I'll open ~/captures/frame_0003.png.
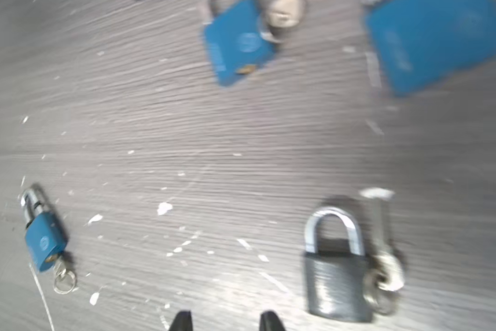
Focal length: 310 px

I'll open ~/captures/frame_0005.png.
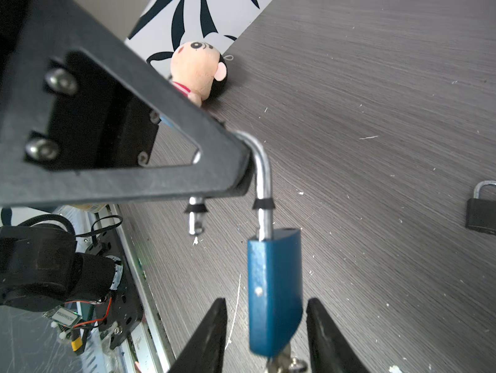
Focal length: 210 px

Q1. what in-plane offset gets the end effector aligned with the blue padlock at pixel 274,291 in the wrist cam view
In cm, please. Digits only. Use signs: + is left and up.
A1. -0.3, 2.6

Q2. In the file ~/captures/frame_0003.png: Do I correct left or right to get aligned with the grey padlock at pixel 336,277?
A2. right

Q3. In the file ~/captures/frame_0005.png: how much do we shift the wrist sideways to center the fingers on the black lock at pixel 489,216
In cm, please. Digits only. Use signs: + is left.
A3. -21.3

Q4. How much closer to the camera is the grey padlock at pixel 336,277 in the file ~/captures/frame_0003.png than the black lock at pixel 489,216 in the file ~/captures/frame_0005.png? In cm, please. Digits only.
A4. 4.8

